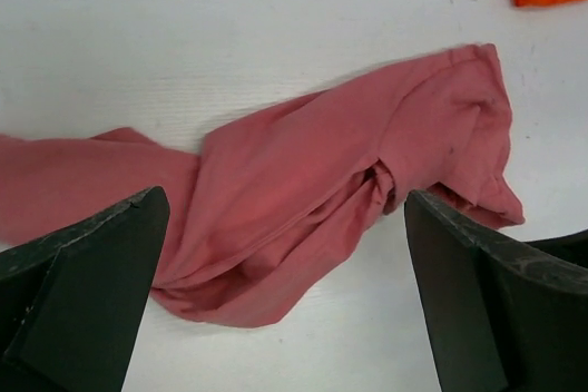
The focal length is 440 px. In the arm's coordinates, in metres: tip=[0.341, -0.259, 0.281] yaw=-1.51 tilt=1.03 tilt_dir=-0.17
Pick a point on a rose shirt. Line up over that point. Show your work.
Rose shirt: pixel (286, 202)
Going straight down, the gripper lands at: (203, 196)
Error right in the image ≈ 0.067 m
Error up in the image ≈ -0.004 m
Image right, in the arm's axes = (cos(yaw), sin(yaw)) = (cos(-1.51), sin(-1.51)) = (0.061, -0.998)
Image up, in the arm's axes = (-sin(yaw), cos(yaw)) = (0.998, 0.061)
Move = error right × image right + error up × image up = 0.067 × (0.061, -0.998) + (-0.004) × (0.998, 0.061) = (0.000, -0.067) m
Goal = tip + move = (0.341, -0.259) + (0.000, -0.067) = (0.341, -0.326) m
Length of the move = √(0.000² + (-0.067)²) = 0.067 m
Lined up before the move (within 0.02 m)? 0.067 ≥ 0.02, so no
